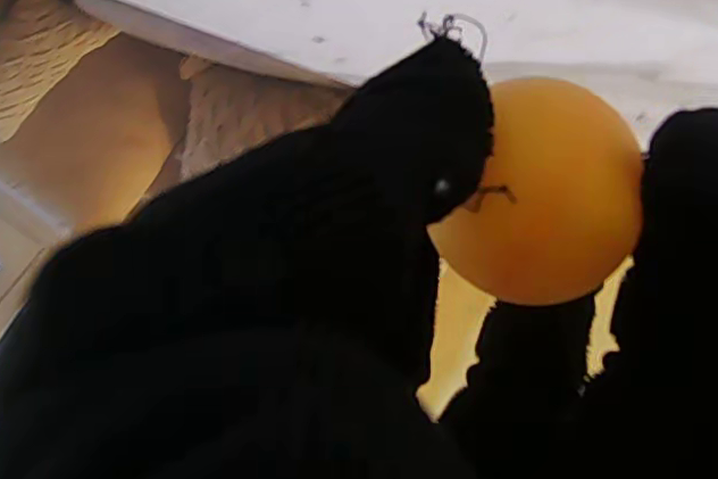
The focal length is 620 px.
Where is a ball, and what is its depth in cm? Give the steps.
Position in the image: (537, 238)
Opposite edges: (504, 301), (594, 94)
Size in the image = sqrt((594 - 504)^2 + (301 - 94)^2) = 226 px
Physical size ≈ 4.2 cm
Distance from the camera = focal length * physical size / size in the image = 620 * 4.2 / 226 = 11.5 cm
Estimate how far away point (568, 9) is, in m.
0.232
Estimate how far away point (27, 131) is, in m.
0.679
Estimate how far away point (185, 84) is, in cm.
62.6
